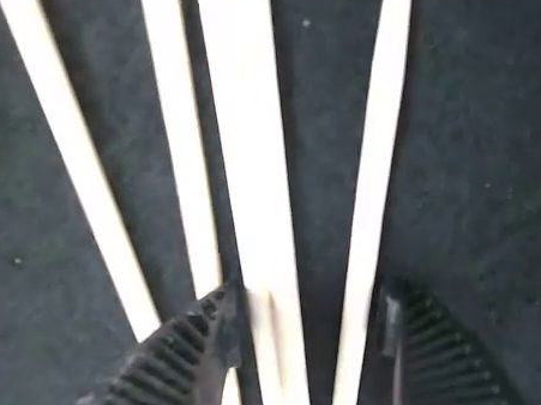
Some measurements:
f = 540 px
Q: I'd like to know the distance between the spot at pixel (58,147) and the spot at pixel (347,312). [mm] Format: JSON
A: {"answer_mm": 71}
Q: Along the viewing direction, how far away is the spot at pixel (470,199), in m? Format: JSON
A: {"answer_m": 0.112}
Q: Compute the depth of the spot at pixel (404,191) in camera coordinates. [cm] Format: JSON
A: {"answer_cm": 11.2}
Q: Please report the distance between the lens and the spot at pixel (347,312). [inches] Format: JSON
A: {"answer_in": 4.8}
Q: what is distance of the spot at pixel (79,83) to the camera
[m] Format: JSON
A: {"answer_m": 0.105}
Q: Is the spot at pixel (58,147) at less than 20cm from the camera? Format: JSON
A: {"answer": true}
